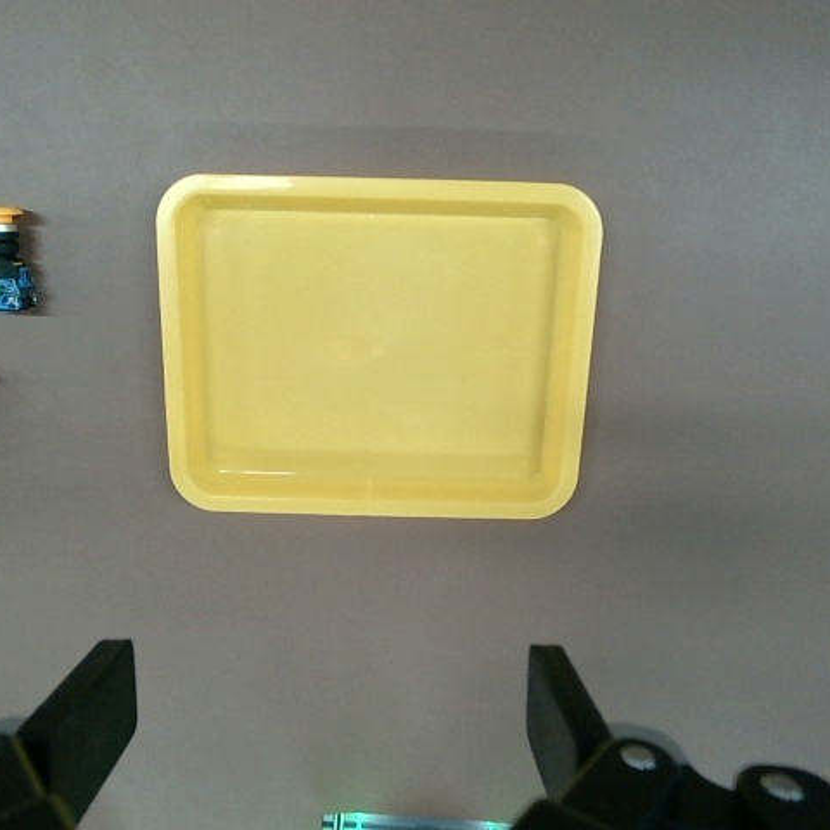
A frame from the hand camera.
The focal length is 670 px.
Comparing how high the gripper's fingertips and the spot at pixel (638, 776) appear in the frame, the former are higher.
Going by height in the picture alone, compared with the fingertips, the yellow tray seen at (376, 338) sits higher.
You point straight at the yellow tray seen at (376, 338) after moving 0 inches right and 3 inches up.
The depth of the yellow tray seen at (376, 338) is 21 inches.
